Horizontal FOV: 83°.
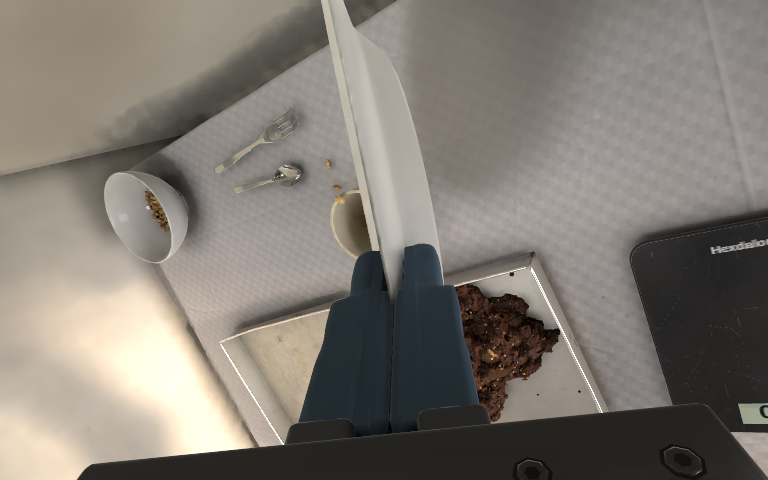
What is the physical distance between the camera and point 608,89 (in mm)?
387

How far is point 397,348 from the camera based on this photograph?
9.9 centimetres

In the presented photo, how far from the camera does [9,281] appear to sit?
26.00 inches

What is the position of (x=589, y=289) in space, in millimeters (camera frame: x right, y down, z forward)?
(219, 53, 463)

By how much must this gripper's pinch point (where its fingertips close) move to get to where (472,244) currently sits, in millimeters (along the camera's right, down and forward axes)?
(97, -10, 353)

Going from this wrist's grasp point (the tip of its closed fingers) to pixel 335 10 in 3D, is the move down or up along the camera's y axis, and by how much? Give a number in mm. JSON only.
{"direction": "up", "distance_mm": 80}

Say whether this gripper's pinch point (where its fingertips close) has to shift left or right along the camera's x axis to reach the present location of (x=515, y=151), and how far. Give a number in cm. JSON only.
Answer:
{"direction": "right", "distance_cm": 12.8}

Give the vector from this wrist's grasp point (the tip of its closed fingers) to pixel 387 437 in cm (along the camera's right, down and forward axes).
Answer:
(-0.6, 1.4, -8.9)

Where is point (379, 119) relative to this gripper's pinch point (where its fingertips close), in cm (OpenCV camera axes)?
(-0.8, -5.8, 0.3)

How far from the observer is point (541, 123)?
422 mm

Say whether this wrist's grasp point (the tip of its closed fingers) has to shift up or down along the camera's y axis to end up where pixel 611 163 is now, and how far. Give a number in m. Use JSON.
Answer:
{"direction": "up", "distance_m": 0.087}

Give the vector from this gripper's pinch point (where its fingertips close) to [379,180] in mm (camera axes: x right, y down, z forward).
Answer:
(-8, -32, -29)

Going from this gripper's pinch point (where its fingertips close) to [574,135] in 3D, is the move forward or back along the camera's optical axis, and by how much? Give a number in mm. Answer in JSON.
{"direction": "forward", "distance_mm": 260}

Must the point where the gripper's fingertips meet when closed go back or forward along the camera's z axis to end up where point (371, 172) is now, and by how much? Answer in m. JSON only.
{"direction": "back", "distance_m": 0.038}

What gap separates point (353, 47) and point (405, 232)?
0.209 feet

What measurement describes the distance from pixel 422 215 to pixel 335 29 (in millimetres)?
72

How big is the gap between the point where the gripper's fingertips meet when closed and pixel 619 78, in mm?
340

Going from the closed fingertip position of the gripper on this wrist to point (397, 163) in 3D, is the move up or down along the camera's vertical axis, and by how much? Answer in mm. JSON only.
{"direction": "up", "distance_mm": 43}

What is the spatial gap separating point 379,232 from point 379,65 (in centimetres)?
9.4

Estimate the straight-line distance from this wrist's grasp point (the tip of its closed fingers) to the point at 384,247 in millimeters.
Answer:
40
